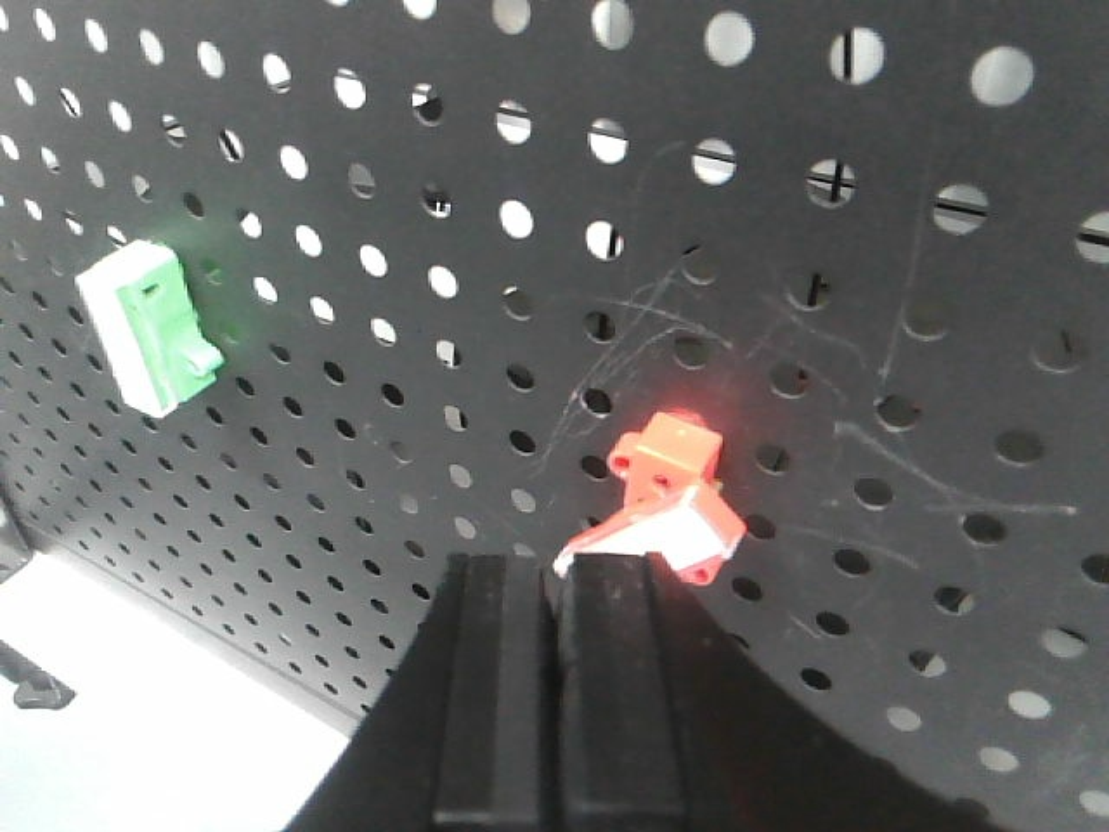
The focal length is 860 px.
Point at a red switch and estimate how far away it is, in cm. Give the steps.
Location: (676, 515)
Endpoints: (625, 493), (734, 549)
Size in the image = sqrt((734 - 625)^2 + (549 - 493)^2) = 123 px
Real size ≈ 2.2 cm
Depth = focal length * real size / size in the image = 860 * 2.2 / 123 = 15.4 cm
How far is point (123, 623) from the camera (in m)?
0.353
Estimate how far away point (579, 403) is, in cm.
16.7
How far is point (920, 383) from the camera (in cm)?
13.3
